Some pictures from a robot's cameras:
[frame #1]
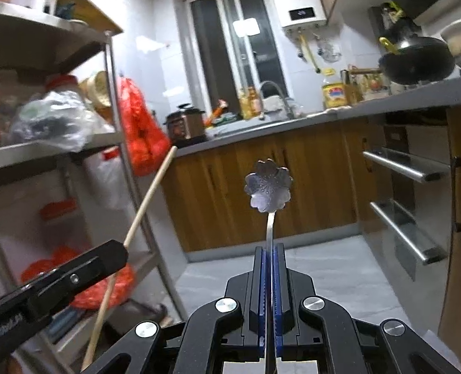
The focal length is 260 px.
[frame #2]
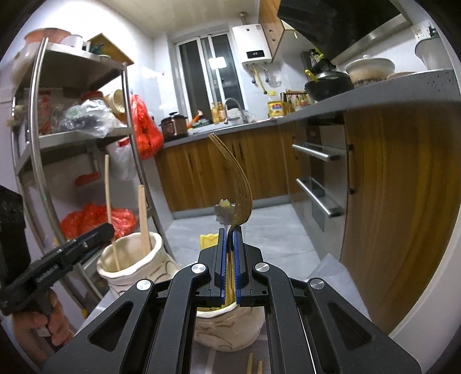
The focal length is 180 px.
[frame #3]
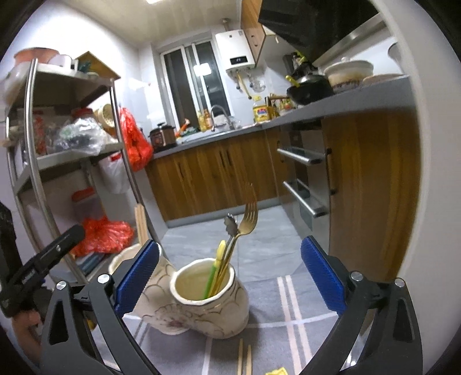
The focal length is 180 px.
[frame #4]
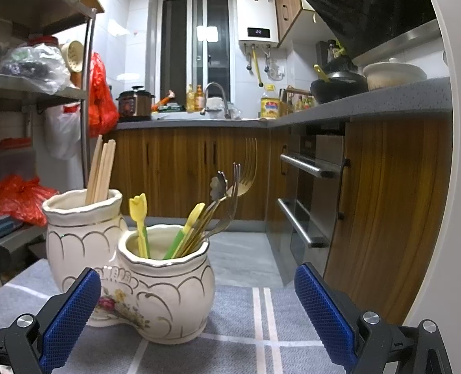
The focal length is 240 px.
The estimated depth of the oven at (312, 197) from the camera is 3 ft.
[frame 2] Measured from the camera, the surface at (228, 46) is 6 ft away.
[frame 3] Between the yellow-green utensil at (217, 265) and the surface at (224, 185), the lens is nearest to the yellow-green utensil at (217, 265).
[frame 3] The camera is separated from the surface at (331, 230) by 2 ft.
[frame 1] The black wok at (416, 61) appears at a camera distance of 2 ft.
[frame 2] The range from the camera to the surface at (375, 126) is 1 ft.
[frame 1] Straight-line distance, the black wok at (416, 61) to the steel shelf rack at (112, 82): 4 ft.
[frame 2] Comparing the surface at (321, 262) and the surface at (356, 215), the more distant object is the surface at (356, 215).
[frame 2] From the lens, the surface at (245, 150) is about 5 ft away.
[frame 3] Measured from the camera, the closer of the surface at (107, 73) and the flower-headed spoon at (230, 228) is the flower-headed spoon at (230, 228).
